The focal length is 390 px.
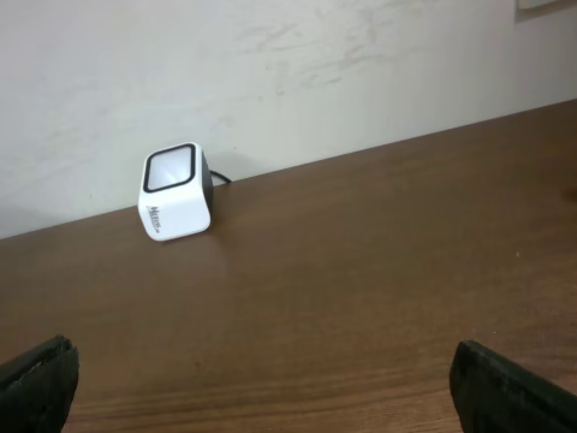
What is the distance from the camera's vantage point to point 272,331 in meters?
0.34

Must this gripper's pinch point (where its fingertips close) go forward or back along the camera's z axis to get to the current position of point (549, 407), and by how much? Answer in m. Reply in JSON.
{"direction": "back", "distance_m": 0.028}

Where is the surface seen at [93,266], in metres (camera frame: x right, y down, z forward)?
(-0.264, 0.067, 0.509)

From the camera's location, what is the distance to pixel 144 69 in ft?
1.81

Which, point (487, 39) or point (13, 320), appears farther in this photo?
point (487, 39)

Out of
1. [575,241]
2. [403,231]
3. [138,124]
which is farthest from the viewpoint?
[138,124]

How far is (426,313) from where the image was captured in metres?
0.32

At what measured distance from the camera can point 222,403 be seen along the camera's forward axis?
0.938 ft

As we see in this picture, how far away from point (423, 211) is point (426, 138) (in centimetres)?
20.6

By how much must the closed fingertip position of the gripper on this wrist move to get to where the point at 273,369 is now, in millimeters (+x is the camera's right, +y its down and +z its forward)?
(-5, 84, 208)

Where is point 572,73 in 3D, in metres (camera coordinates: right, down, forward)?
(0.406, -0.204, 0.582)

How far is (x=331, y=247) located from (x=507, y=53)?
39.7 cm

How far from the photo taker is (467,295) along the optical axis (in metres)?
0.32

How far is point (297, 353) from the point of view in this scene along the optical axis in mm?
311

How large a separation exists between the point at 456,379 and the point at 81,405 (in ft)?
1.07

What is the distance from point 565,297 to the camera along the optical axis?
0.30 m

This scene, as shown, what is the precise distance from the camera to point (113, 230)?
0.59 meters

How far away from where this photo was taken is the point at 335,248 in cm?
41.8

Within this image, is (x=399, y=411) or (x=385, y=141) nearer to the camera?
(x=399, y=411)

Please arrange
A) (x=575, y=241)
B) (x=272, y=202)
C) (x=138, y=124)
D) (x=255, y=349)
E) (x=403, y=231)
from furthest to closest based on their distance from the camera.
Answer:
(x=138, y=124)
(x=272, y=202)
(x=403, y=231)
(x=575, y=241)
(x=255, y=349)

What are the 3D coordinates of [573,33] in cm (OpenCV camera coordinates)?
(38.9, -25.1, 55.5)

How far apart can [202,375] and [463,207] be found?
0.31 meters

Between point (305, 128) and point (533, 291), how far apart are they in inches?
15.24

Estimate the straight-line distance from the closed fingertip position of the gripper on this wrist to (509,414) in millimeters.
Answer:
52

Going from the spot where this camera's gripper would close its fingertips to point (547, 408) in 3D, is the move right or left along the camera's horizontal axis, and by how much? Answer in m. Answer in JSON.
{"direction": "right", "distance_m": 0.049}

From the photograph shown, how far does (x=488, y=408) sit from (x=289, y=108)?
21.51 inches

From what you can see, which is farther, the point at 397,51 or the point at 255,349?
the point at 397,51
